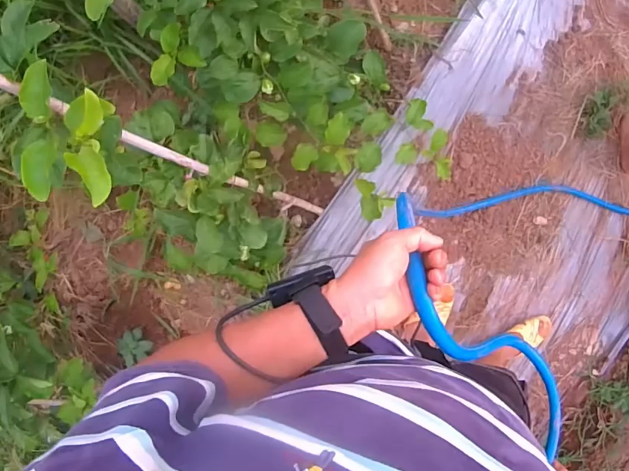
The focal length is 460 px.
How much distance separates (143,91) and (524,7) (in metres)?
1.191

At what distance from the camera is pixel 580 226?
1.267m

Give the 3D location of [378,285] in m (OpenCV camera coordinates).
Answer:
(0.058, 0.047, 0.421)

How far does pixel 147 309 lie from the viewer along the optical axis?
1.304 m

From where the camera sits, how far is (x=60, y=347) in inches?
51.22

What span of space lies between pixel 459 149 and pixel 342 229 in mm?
400

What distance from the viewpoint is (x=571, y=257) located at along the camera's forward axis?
1263 mm

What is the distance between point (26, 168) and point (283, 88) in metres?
0.544

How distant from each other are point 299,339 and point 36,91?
46.6cm

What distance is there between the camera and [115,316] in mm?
1309

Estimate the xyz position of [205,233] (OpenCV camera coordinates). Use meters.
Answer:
(-0.231, 0.000, 0.964)

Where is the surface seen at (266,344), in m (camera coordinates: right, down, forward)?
(-0.044, 0.098, 0.408)

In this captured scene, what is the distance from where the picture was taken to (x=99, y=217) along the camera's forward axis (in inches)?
49.31

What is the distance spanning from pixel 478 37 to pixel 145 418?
1.308 metres

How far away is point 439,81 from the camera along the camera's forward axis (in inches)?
48.23

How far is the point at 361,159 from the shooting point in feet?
3.575

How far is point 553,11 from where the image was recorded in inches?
47.48
